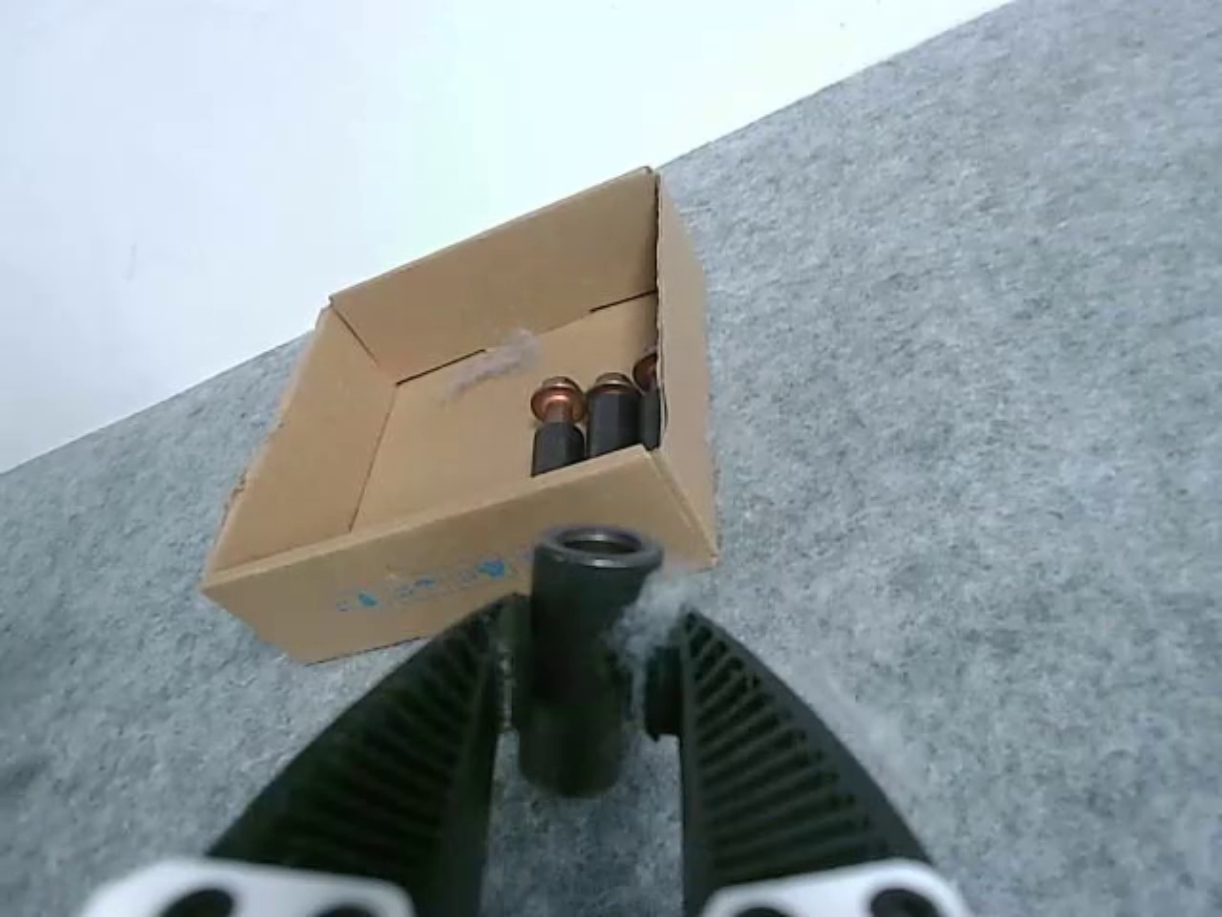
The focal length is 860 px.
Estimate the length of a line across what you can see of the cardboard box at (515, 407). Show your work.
Actual size: about 15.6 cm
Opposite edges: (245, 475), (705, 360)
Size in pixels = sqrt((705 - 245)^2 + (475 - 360)^2) = 474 px
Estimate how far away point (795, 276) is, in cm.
31.1
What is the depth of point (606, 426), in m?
0.274
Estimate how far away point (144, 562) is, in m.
0.389
